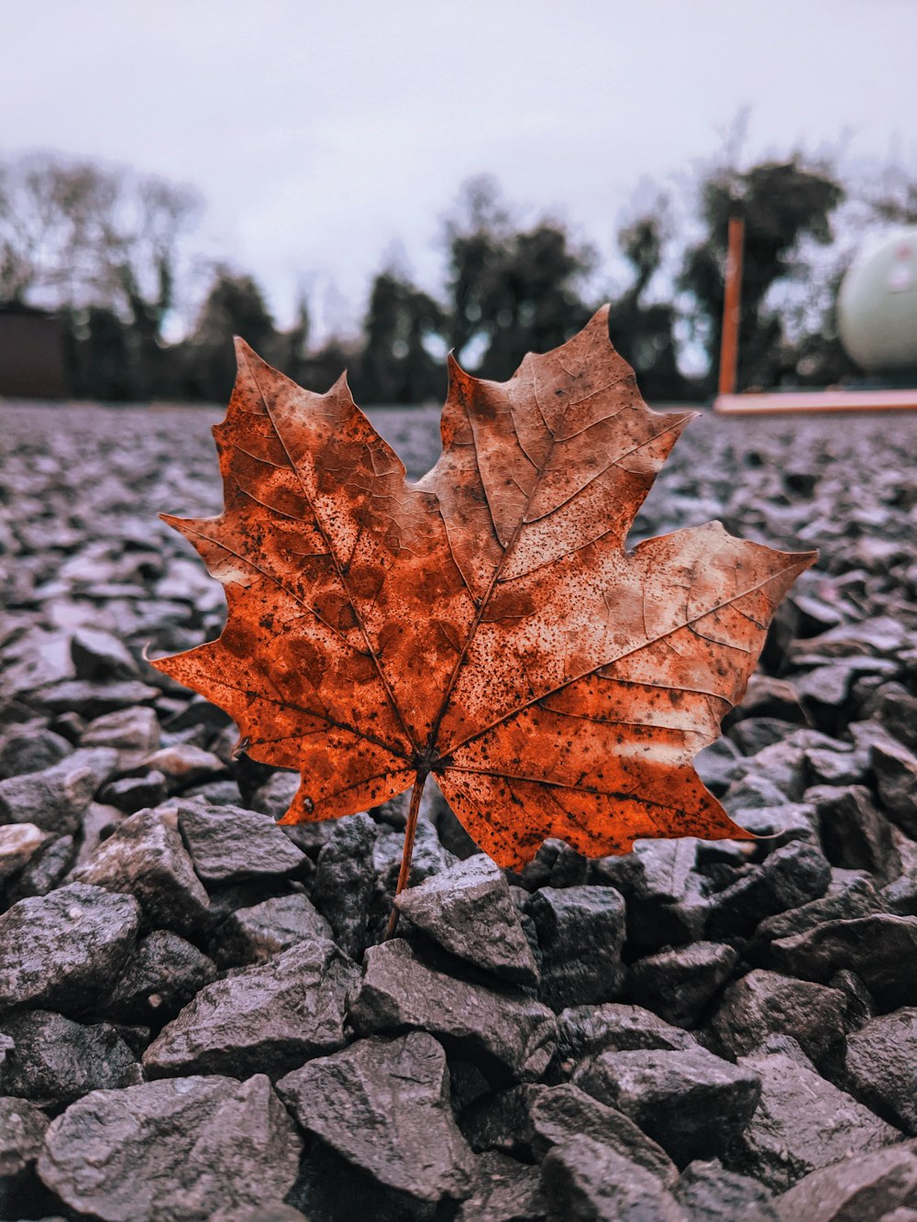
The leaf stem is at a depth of 8.4in.
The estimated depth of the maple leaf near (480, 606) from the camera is 8.2in.
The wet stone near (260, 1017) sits 7.9in from the camera.
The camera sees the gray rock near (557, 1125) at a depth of 7.1in.
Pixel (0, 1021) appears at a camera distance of 8.0in.
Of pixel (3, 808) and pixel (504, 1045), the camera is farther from pixel (3, 808).
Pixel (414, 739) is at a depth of 8.3in.
